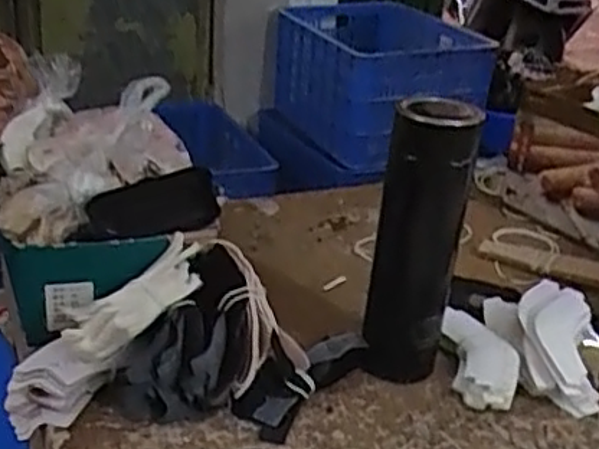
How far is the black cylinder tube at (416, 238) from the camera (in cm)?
65.1
